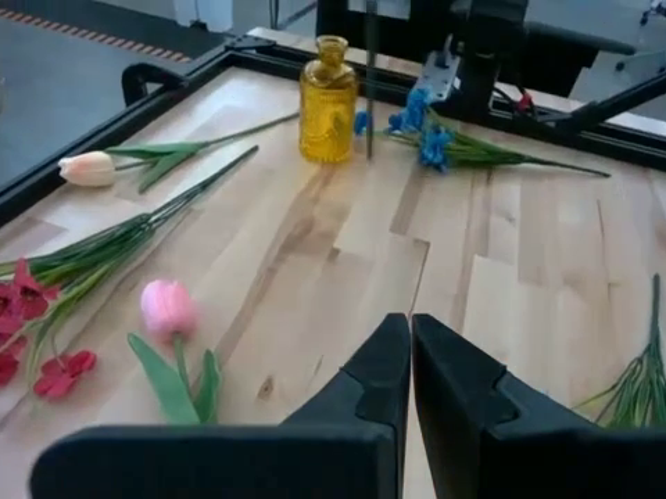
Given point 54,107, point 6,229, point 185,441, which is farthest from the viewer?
point 54,107

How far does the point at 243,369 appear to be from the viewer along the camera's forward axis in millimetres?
325

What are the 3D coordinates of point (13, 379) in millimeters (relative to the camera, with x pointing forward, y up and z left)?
(308, -85, 208)

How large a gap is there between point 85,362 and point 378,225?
27.0 centimetres

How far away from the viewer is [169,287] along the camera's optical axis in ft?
1.10

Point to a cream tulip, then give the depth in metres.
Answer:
(88, 168), 0.440 metres

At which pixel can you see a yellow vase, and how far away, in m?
(326, 118), 0.491 m

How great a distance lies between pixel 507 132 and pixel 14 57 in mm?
2869

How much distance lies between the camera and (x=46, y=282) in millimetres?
346

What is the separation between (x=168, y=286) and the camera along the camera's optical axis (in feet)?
1.10

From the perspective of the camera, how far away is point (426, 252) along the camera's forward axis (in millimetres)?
425

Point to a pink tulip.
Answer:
[171, 308]

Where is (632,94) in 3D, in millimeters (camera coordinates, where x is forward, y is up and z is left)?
(537, 197, -379)

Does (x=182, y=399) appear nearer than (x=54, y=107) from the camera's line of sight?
Yes

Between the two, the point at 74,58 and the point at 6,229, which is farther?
the point at 74,58

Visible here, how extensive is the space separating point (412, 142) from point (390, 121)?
1.54 inches

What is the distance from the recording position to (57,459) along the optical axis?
0.04 meters

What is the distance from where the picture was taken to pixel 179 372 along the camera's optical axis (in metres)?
0.31

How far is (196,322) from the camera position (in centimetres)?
34.6

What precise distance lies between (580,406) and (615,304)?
12.8 centimetres
